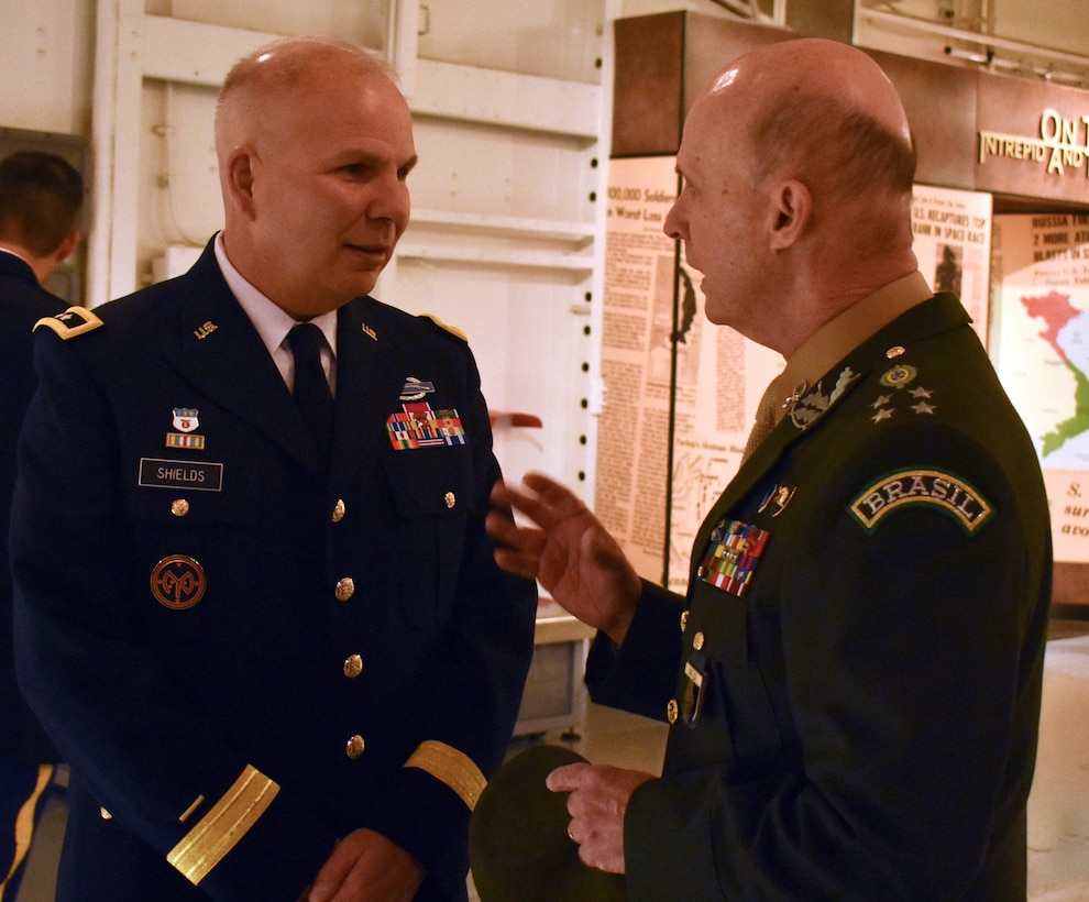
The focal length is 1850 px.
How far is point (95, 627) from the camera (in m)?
2.09
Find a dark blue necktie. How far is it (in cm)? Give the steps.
Location: (312, 385)
Edges: (301, 323), (325, 461)
Apparent size = sqrt((325 - 301)^2 + (461 - 323)^2) = 140 px
Actual size ≈ 17.0 cm
Depth = focal length * actual size / apparent size = 1850 * 17.0 / 140 = 224.6 cm
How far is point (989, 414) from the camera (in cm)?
181.6
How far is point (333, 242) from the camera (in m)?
2.22
